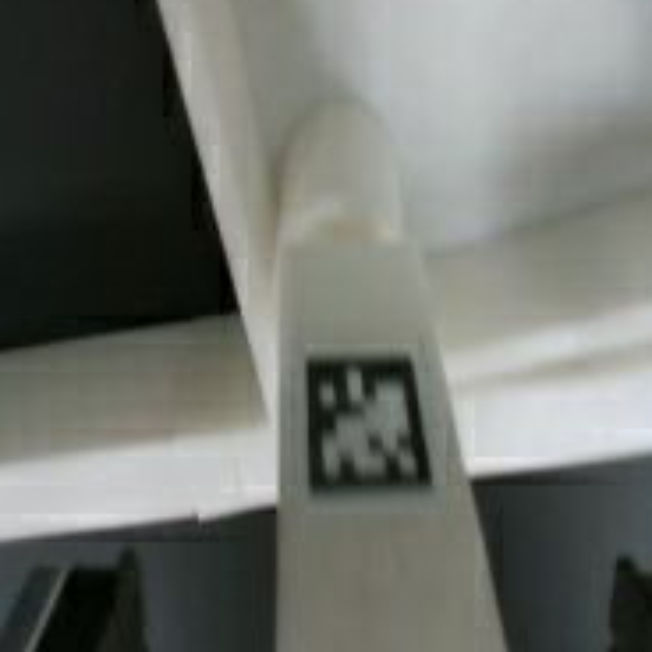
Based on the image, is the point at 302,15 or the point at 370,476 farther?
the point at 302,15

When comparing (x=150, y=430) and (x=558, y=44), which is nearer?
(x=558, y=44)

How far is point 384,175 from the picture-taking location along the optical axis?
0.138 meters

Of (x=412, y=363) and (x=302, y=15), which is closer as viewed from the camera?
(x=412, y=363)

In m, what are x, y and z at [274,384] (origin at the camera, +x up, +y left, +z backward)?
(-0.009, 0.014, -0.150)

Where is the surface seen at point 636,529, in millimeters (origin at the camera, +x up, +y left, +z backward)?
(-45, -122, -219)

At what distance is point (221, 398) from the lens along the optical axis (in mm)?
168

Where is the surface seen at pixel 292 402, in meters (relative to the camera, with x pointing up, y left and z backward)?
(-0.007, 0.006, -0.098)

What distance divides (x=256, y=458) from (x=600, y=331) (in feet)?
0.316

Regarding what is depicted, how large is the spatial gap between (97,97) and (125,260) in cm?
3.2

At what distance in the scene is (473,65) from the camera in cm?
14.3

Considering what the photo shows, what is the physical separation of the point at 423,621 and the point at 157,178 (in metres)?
0.115

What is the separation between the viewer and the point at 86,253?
17.6 centimetres

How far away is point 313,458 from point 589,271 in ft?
0.315

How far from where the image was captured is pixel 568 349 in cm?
14.4

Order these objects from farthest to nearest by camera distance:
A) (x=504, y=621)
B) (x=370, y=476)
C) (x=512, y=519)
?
(x=504, y=621)
(x=512, y=519)
(x=370, y=476)

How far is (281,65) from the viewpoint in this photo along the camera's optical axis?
0.145 metres

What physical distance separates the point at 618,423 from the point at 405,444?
91 millimetres

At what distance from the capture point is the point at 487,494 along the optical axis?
0.696 ft

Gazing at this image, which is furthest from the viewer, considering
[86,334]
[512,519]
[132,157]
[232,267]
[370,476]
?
[512,519]

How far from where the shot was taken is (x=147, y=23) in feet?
0.472

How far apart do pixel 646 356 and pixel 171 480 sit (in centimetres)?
13.5

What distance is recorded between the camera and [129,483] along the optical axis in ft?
0.568
